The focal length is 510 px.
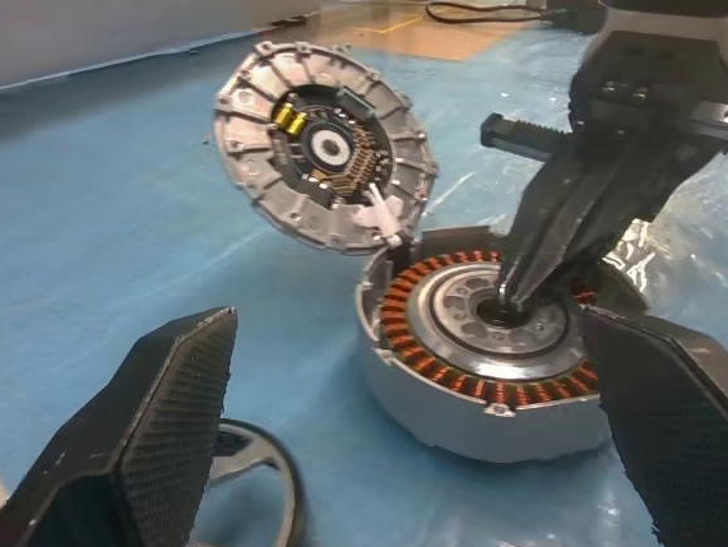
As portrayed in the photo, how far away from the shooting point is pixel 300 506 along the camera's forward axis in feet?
0.46

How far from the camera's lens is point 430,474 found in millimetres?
157

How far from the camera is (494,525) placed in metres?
0.14

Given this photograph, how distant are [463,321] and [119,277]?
0.17 m

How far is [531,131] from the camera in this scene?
8.43 inches

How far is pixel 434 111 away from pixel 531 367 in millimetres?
337

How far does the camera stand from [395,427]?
16.9 cm

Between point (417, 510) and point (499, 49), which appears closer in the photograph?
point (417, 510)

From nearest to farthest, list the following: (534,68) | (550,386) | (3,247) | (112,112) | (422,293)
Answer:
(550,386)
(422,293)
(3,247)
(112,112)
(534,68)

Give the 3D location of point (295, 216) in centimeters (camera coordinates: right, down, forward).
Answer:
(-2.4, -2.0, 17.6)

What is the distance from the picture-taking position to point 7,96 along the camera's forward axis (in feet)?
1.56

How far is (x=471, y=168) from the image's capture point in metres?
0.34

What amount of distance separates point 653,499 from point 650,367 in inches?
0.77

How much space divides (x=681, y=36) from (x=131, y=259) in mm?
246

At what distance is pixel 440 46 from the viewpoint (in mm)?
651

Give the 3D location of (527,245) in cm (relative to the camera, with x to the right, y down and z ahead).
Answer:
(5.4, -0.9, 16.5)

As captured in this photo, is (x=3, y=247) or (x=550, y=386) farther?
(x=3, y=247)

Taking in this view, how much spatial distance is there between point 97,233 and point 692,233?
325 mm

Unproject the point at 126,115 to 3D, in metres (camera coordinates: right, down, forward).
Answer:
(-0.206, -0.138, 0.432)

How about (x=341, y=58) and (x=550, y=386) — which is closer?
(x=550, y=386)

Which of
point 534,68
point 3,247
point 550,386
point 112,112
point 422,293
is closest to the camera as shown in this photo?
point 550,386

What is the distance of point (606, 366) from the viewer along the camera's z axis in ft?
0.30

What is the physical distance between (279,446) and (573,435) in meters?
0.09
